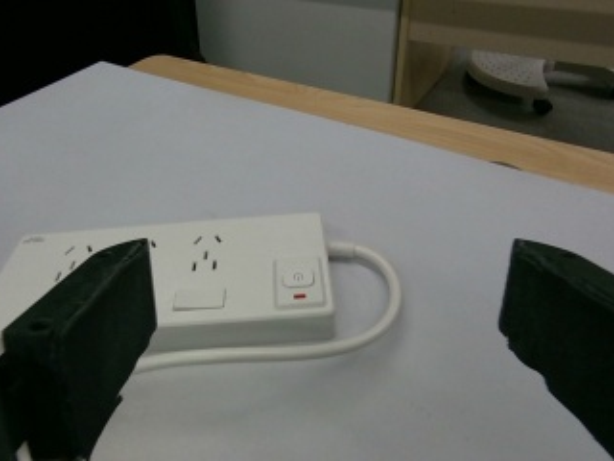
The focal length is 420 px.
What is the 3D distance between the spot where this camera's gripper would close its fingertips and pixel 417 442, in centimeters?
13.7

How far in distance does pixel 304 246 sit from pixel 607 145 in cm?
150.9

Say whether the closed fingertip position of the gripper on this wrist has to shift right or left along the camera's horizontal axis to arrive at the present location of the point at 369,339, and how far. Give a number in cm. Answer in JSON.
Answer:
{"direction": "right", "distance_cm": 2.8}

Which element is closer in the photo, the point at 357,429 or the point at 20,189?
the point at 357,429

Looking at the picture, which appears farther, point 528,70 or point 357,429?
point 528,70

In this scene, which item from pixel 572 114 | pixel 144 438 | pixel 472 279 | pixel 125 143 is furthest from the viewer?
pixel 572 114

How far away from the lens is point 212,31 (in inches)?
63.94

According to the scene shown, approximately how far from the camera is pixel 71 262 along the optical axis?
0.864 ft

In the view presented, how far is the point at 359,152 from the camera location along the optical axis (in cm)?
38.2

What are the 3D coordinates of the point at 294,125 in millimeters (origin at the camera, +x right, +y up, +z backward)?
(-13, 106, -425)

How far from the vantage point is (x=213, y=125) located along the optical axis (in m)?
0.43

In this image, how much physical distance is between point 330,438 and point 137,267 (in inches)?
6.25

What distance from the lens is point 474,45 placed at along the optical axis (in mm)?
1287

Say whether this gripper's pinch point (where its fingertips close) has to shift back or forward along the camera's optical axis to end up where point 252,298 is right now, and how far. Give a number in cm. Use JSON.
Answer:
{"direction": "forward", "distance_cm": 12.4}

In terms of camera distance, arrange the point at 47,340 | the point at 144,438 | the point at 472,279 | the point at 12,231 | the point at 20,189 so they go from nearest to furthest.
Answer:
the point at 47,340 < the point at 144,438 < the point at 472,279 < the point at 12,231 < the point at 20,189

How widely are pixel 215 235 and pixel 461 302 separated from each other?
16.1 cm

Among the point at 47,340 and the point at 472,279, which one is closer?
the point at 47,340

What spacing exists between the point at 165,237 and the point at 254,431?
137 millimetres

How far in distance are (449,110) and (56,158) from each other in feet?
4.89

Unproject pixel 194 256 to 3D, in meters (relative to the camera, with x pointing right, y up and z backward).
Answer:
(-0.071, -0.016, -0.262)

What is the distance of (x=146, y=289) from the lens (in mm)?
88

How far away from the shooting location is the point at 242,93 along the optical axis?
0.53m

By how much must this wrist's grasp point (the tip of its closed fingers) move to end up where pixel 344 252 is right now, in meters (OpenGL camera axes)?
(0.021, -0.008, -0.170)

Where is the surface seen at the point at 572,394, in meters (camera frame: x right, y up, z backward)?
(0.051, -0.031, -0.081)

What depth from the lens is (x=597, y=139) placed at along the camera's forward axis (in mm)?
1408

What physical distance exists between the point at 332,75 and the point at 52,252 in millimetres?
1409

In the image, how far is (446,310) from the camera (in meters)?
0.26
